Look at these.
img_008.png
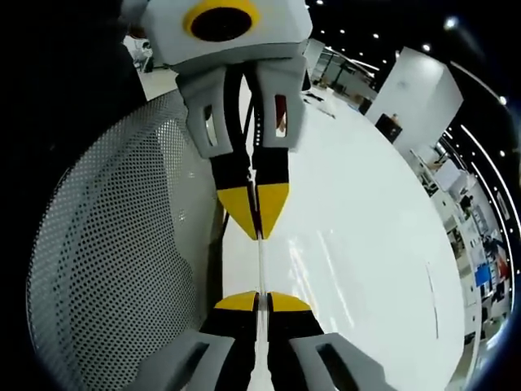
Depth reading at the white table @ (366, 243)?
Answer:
It's 29.4 cm away.
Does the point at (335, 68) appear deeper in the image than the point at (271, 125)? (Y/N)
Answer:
Y
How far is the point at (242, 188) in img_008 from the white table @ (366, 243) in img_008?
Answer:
Approximately 29.9 cm.
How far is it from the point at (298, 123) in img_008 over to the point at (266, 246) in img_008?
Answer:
That's roughly 17.6 cm.
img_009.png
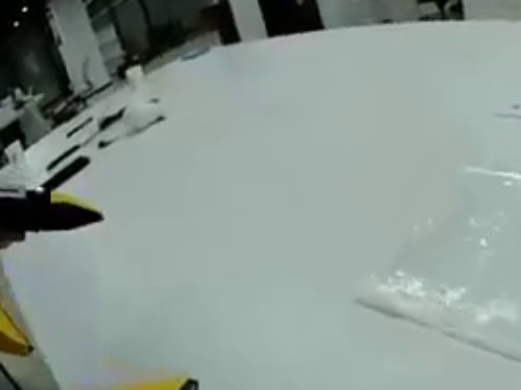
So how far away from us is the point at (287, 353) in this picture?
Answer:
The depth is 29.2 cm.
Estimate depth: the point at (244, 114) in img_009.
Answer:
Roughly 80.2 cm from the viewpoint.
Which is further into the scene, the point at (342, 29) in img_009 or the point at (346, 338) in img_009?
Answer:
My answer is the point at (342, 29) in img_009.
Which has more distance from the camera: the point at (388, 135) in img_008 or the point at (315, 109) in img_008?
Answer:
The point at (388, 135) in img_008 sits farther back.
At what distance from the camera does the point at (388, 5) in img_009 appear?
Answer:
Close to 257.8 cm.
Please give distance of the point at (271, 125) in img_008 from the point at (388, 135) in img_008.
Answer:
Somewhere around 254.3 cm.
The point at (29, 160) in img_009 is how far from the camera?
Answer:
Somewhere near 121.2 cm.
